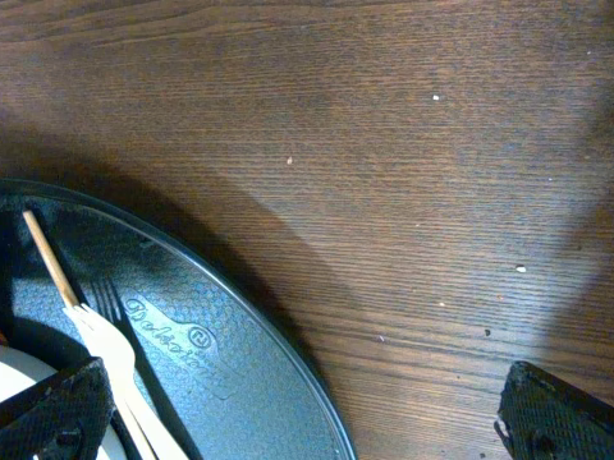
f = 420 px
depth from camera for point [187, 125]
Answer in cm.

I'd estimate 19.5 cm.

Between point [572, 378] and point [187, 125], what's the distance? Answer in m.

Close to 0.209 m.

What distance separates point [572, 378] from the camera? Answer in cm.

Roughly 18.3 cm.

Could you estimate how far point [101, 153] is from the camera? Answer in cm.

I'd estimate 21.5 cm.

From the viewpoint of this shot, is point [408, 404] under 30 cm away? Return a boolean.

True

